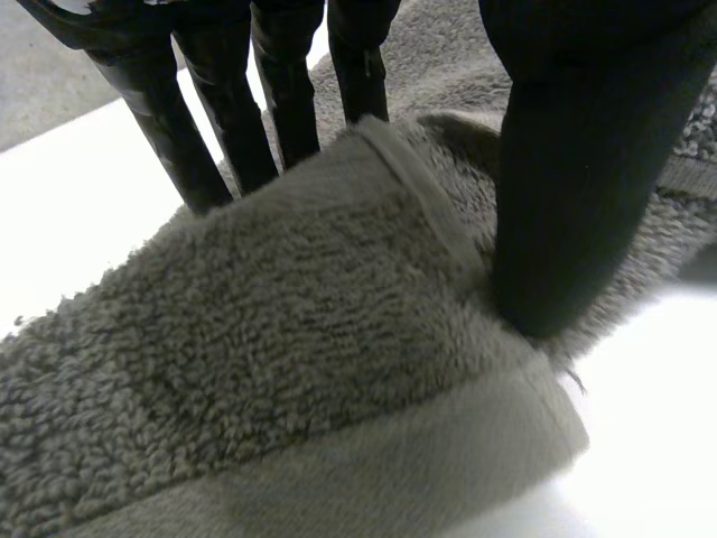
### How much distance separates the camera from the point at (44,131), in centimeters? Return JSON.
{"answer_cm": 55.0}

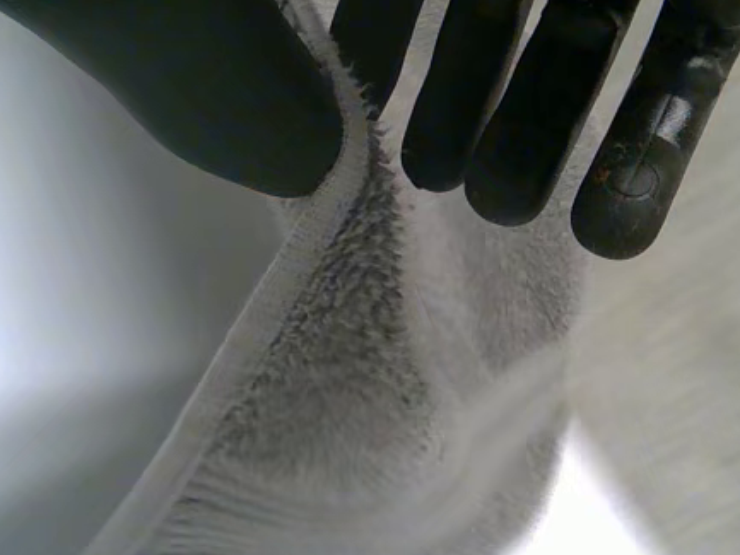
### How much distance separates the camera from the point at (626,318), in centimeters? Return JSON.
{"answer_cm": 57.6}

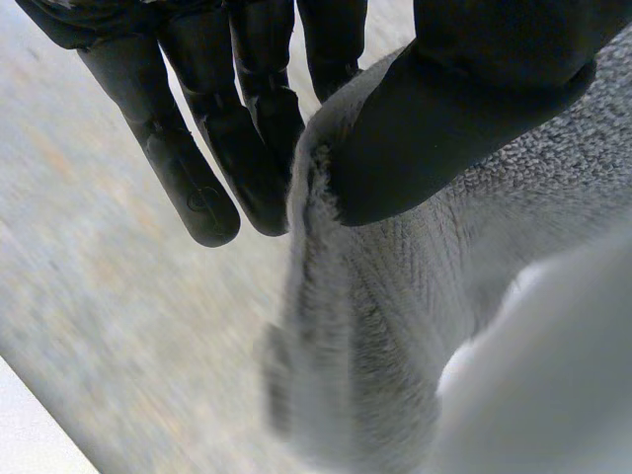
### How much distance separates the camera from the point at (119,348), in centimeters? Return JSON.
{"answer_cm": 55.3}

